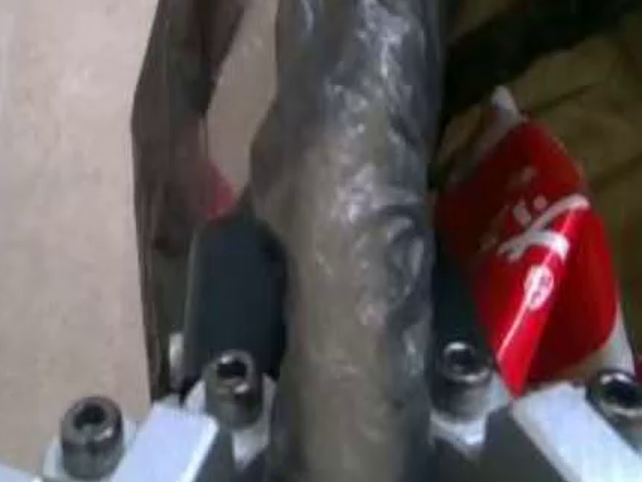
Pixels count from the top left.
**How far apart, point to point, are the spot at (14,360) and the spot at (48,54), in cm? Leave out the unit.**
37.6

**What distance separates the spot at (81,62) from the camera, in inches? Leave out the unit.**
35.5

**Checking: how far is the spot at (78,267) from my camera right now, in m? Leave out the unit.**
0.711

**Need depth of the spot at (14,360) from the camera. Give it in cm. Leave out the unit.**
64.8

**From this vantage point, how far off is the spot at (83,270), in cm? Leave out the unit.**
70.9

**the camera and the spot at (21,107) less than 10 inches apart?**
no

